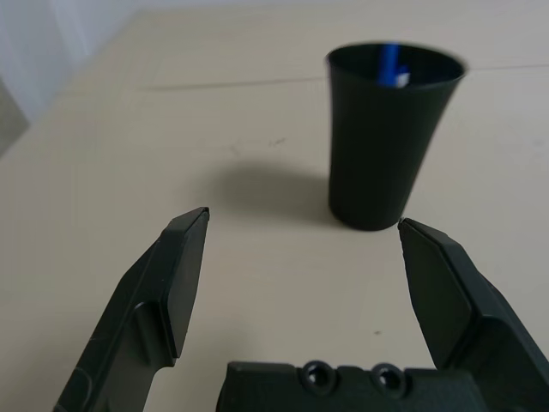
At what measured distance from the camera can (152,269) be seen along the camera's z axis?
0.275ft

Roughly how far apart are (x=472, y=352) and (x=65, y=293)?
22.0 cm

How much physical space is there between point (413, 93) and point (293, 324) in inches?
5.45

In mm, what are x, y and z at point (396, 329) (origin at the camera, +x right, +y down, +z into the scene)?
(66, 65, 181)

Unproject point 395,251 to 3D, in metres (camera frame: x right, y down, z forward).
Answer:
(0.083, 0.029, 0.230)

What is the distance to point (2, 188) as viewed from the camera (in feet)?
0.982

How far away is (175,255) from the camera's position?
0.088 meters

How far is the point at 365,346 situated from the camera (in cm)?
17.5

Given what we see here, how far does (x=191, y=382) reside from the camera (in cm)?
16.6

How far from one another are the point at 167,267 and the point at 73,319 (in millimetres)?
151

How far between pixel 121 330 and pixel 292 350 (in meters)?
0.125

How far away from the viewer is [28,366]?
0.577 ft

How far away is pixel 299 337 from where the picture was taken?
180mm

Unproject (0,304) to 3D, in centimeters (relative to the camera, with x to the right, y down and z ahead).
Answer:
(-16.9, 6.0, 20.8)

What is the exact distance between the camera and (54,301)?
0.673 ft

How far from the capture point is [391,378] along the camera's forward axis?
2.40 inches
